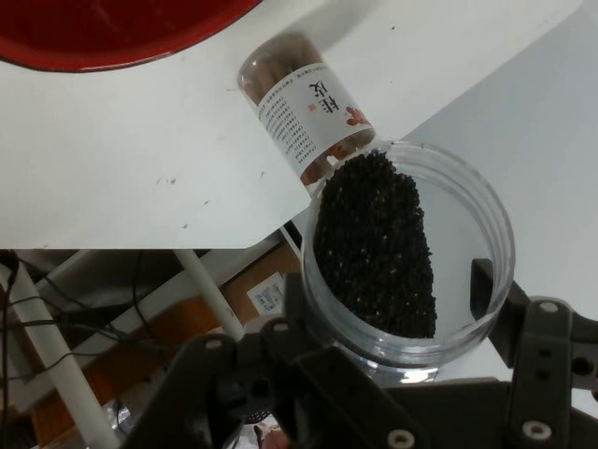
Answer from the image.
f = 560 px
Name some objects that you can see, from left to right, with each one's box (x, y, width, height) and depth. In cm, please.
1. red bowl: [0, 0, 260, 72]; 20.3 cm
2. brown cardboard box: [221, 242, 79, 83]; 144.0 cm

